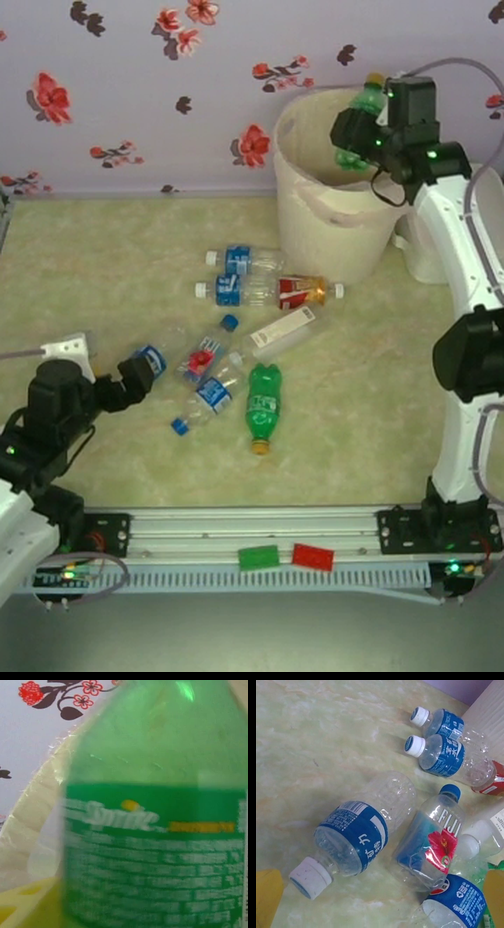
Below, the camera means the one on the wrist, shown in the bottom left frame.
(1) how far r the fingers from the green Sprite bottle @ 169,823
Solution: 39 millimeters
